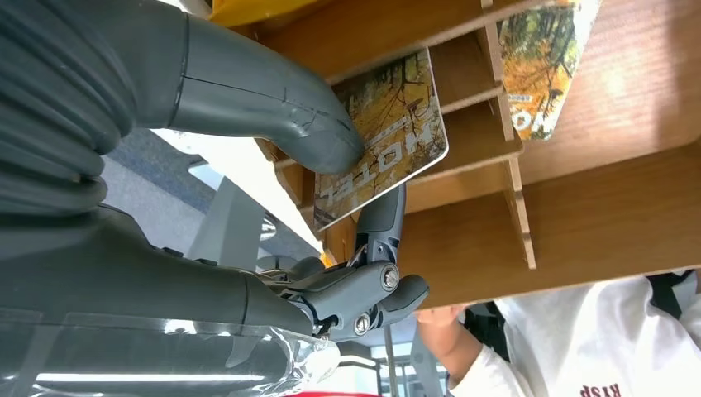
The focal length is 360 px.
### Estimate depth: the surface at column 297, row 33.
Close to 13.8 centimeters.

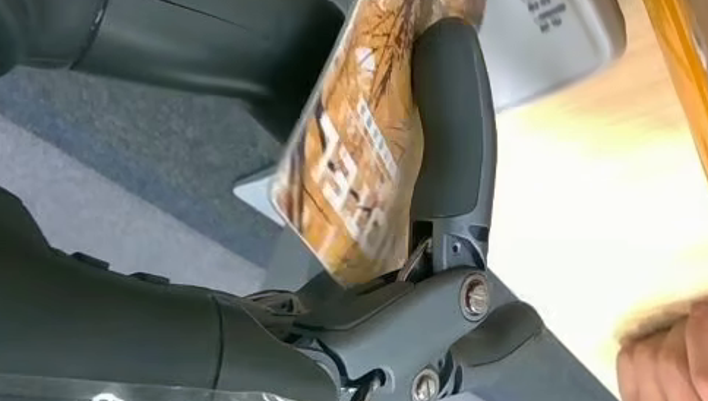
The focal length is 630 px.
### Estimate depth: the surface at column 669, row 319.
Close to 35.3 centimeters.

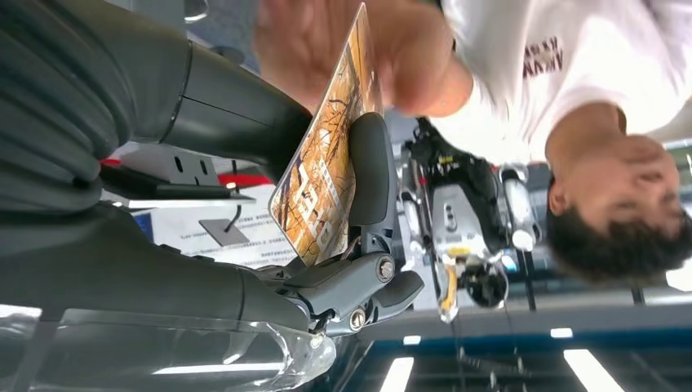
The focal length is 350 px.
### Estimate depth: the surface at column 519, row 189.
Close to 147.6 centimeters.

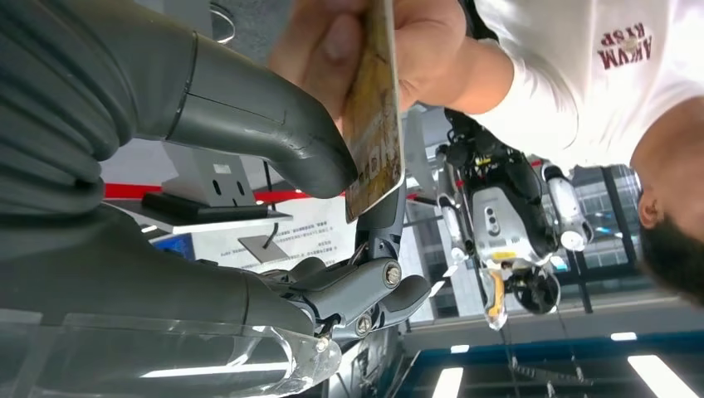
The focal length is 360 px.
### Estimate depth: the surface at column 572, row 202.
Close to 141.0 centimeters.

